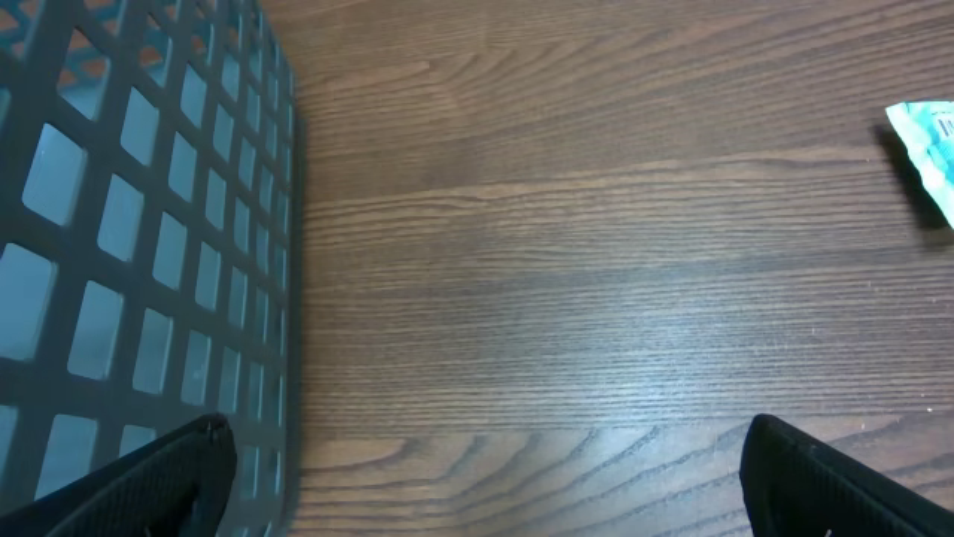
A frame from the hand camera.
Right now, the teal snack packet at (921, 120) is 33.2 centimeters from the gripper tips.
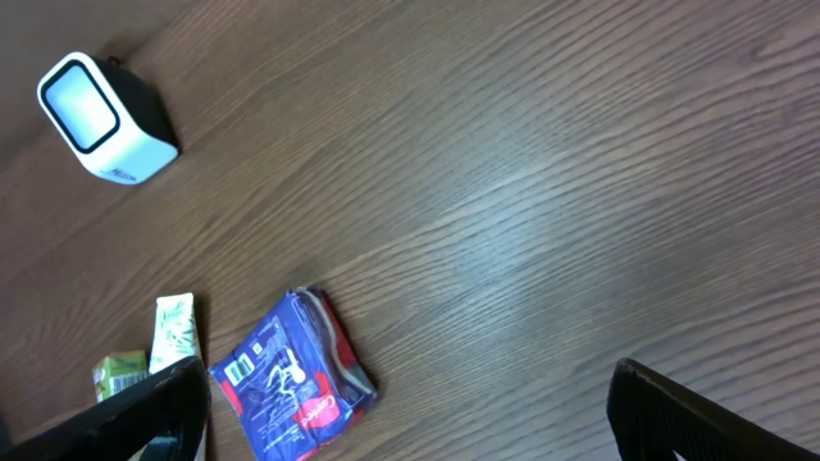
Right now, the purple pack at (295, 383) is 29.7 centimeters from the gripper tips.
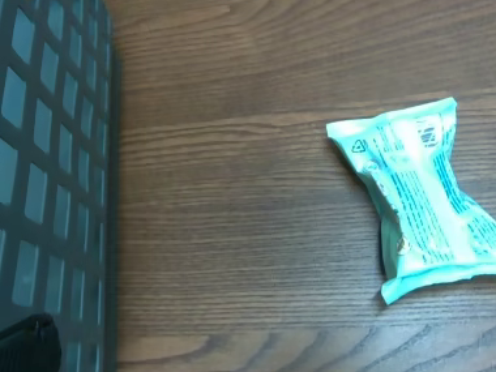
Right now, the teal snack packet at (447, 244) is 17.0 centimeters from the gripper tips.
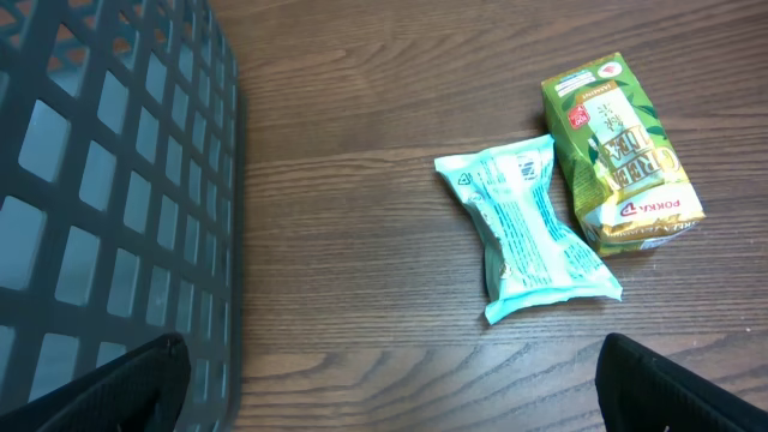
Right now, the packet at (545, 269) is 17.1 centimeters from the gripper tips.
